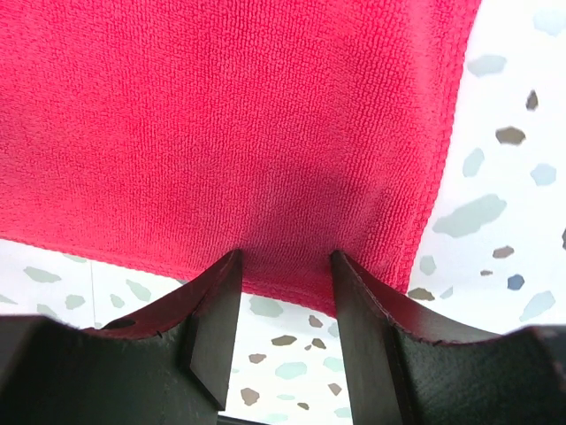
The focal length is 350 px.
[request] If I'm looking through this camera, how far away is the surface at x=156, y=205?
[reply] ~0.141 meters
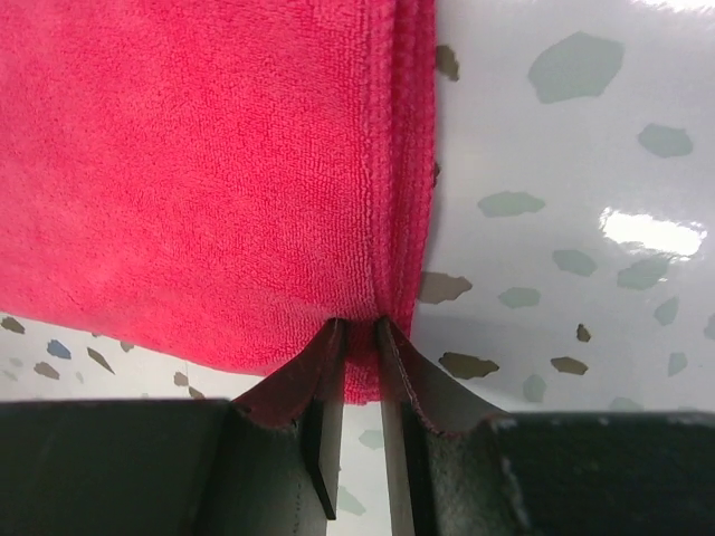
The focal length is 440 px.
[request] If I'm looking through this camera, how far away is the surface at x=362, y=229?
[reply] ~0.130 meters
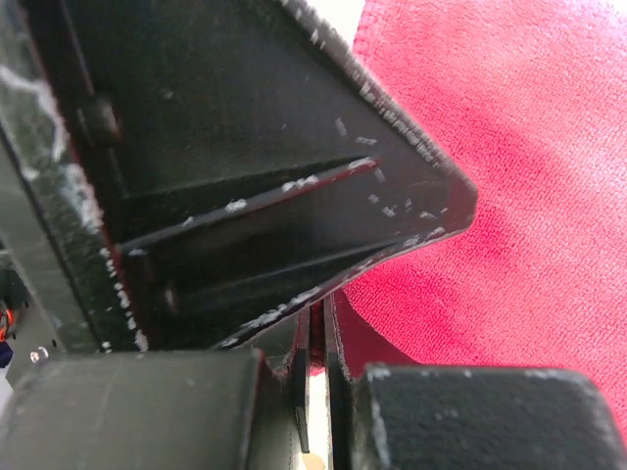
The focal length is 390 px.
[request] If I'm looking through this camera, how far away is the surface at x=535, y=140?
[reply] ~0.128 meters
